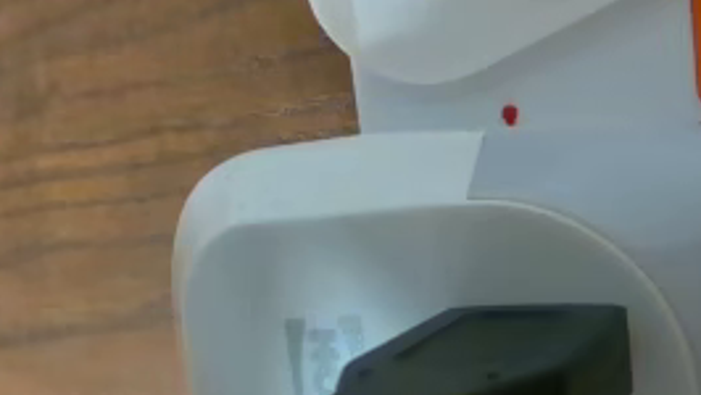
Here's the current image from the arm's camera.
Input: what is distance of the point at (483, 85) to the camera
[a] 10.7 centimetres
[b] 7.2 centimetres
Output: a
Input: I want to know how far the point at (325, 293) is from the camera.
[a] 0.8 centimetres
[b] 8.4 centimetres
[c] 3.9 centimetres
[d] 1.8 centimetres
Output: b
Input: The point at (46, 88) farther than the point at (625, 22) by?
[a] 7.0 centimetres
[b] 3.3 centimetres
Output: a
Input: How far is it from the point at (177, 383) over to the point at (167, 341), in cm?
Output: 0.9 centimetres
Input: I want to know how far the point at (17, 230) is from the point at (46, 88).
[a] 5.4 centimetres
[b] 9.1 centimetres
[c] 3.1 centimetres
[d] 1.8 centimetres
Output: c
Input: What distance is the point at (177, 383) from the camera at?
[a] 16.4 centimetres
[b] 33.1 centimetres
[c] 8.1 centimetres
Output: a
